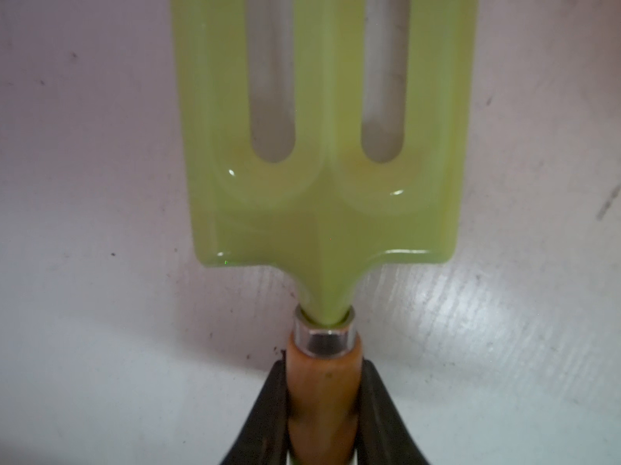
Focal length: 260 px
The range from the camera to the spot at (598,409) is 8.9 cm.
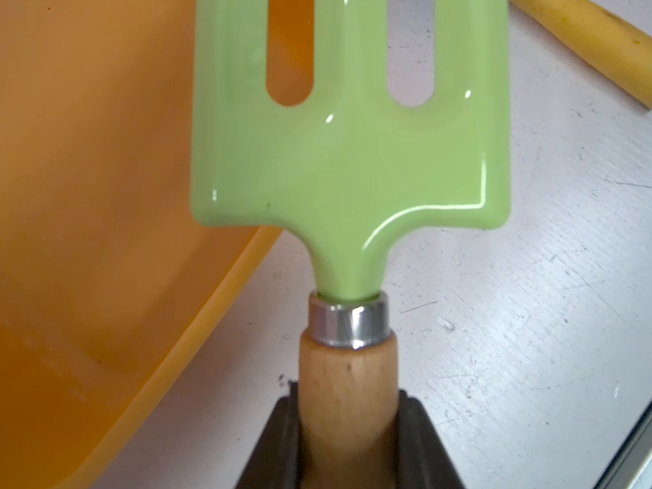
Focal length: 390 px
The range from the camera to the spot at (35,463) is 18.1 cm.
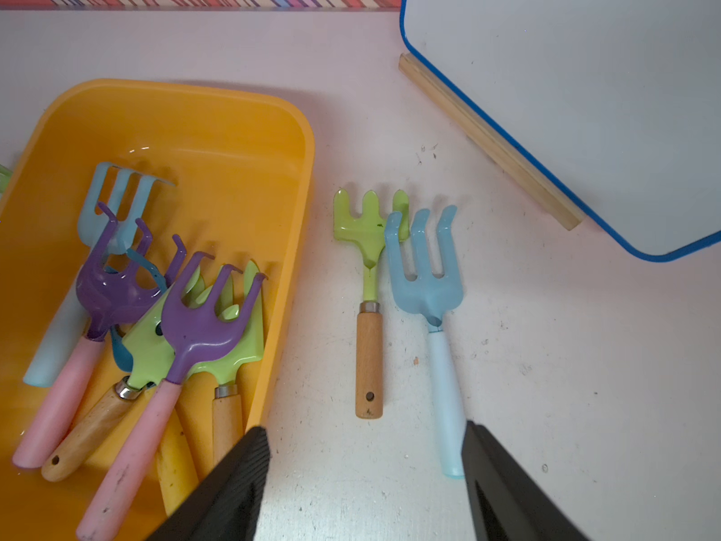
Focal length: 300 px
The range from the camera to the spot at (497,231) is 29.0 cm.
